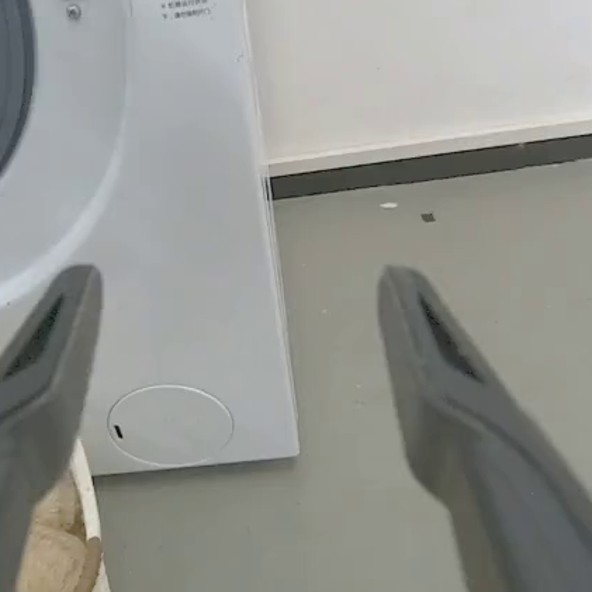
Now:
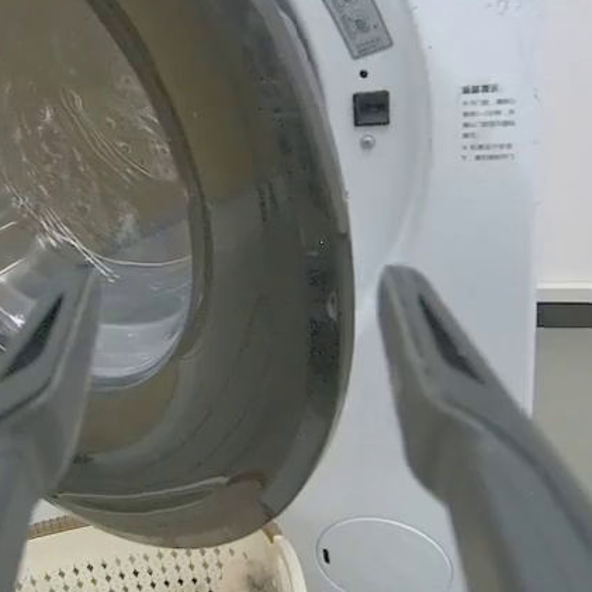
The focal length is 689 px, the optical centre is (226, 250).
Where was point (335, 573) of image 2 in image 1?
[128, 445]
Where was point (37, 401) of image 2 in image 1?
on the gripper
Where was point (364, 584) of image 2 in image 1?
[157, 449]
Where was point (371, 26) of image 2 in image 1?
out of view
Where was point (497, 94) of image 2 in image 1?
out of view
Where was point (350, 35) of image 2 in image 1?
out of view
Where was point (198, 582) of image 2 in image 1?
out of view
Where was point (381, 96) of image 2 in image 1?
out of view
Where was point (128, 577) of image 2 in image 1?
out of view
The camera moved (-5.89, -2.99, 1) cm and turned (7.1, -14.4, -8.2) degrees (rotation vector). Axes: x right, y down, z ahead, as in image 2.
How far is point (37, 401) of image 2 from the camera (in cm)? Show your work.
In image 1: it moves with the camera, so can't triangulate
Depth ≈ 8.6 cm
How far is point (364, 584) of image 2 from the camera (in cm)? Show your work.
In image 1: (157, 449)
Lens distortion: small
Corrected for the turn = (157, 449) rotated by (-7.1, 14.4, 8.2) degrees = (296, 546)
Parallax in x = 296 - 364 = -68 px
Pixels from centre = 296 - 226 = 70 px
Depth = (focal length × move right - pixels from centre × move ahead) / parallax = (689 × (-5.89) - 70 × 1) / (-68) = (-4058.21 - 70) / (-68) = -4128.21 / (-68) = 60.7 cm
